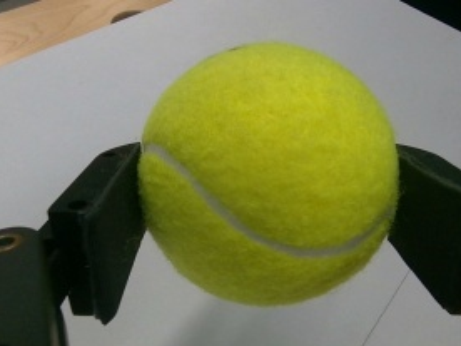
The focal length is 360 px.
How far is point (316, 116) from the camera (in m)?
0.08
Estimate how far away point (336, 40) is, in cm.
34.7
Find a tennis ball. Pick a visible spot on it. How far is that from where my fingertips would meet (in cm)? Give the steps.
Where the fingertips would meet: pixel (256, 184), depth ≈ 10.8 cm
Tennis ball: pixel (268, 161), depth ≈ 7.8 cm
Forward = object depth - fingertip depth = 7.8 - 10.8 = -3.0 cm
Right of the fingertips ≈ 0.1 cm
Down from the fingertips ≈ -0.4 cm
Total distance = √(forward² + right² + down²) = √((-3.0)² + 0.1² + (-0.4)²) = 3.0 cm
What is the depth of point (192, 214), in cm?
8.6
